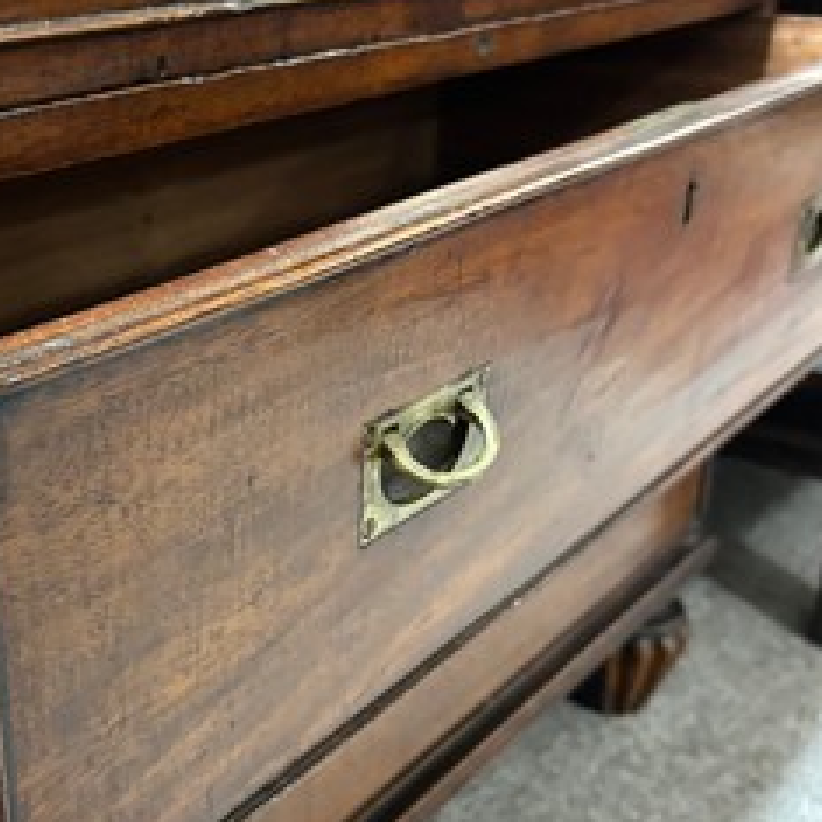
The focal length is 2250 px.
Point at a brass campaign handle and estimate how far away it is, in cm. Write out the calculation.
Location: (411, 452)
Edges: (362, 543), (484, 369)
Span in pixels = √((484 − 362)² + (543 − 369)²) = 213 px
Real span ≈ 10.1 cm
Distance from the camera = focal length × real span ÷ span in pixels = 2250 × 10.1 ÷ 213 = 106.7 cm
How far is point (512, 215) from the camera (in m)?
1.08
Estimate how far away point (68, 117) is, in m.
1.08
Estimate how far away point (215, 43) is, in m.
1.14
